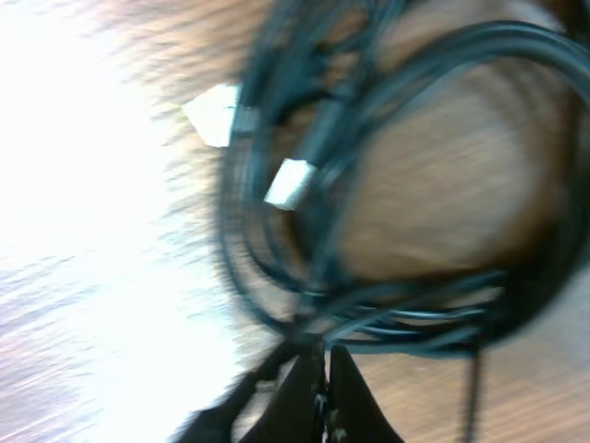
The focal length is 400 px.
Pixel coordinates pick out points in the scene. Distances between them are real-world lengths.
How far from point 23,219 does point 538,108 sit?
0.144 m

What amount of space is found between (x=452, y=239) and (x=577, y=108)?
2.02 inches

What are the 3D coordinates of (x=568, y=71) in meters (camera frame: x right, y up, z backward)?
(0.071, 0.039, -0.097)

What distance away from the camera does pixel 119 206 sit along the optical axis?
11.2 centimetres

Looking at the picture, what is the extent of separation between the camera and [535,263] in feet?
0.408

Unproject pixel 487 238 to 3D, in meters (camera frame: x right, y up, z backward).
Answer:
(0.061, -0.005, -0.121)

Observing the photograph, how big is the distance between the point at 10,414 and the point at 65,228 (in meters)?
0.071

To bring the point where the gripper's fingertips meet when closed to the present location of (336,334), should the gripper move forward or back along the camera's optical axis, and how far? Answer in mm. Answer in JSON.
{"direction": "forward", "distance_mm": 27}

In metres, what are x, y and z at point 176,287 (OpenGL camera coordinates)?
(-0.035, -0.020, -0.122)

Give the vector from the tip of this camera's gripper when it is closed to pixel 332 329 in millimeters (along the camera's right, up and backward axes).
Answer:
(4, 1, -28)

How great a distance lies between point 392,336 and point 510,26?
0.308 feet

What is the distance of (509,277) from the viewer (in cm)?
12.6

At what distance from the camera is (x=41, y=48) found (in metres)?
0.097

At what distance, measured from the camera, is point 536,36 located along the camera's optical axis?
93mm

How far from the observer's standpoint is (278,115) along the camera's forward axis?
102 millimetres

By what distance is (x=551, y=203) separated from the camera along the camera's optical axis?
0.117m

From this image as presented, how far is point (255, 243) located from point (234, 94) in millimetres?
40

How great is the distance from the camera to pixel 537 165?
0.112 meters

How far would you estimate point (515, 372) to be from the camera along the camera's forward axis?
0.143 metres

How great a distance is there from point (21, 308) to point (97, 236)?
1.30 inches

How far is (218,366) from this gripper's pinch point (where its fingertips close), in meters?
0.053

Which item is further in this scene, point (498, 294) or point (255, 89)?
point (498, 294)

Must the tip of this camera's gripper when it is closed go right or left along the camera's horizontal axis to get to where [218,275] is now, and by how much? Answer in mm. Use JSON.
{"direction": "left", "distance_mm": 30}

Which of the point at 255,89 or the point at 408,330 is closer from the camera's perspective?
the point at 255,89
